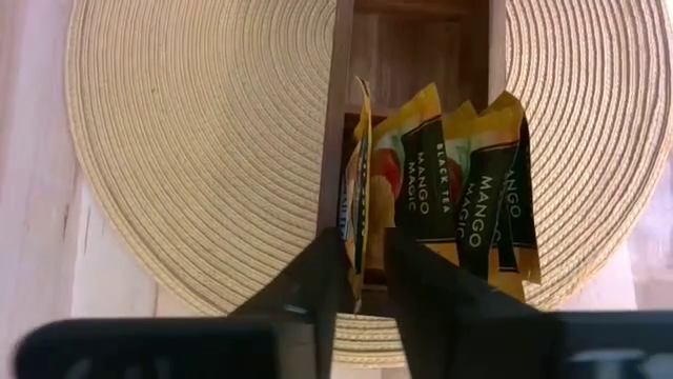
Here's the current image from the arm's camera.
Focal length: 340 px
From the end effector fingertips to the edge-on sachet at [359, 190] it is 2 cm.
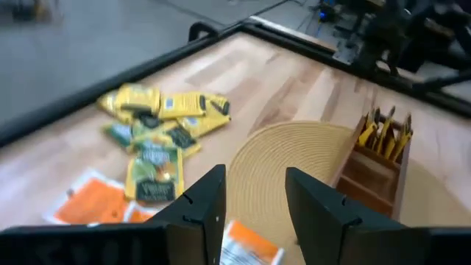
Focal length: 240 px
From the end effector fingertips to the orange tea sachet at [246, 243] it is 16 cm.
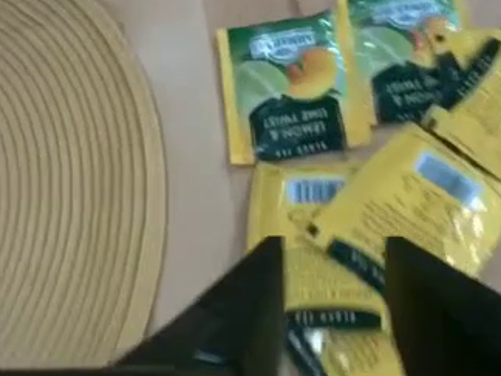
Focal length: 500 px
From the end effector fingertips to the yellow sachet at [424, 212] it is 11 cm.
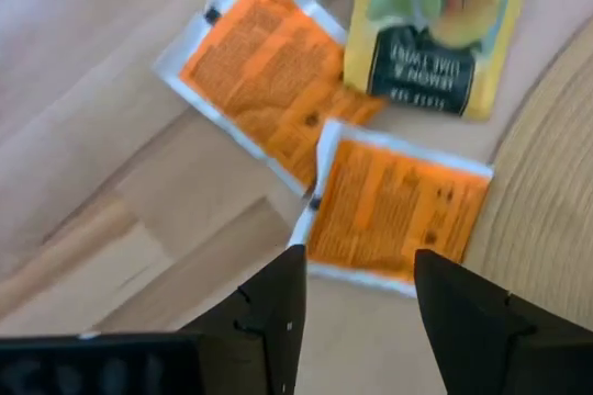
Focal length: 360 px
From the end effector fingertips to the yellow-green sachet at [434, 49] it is 9 cm.
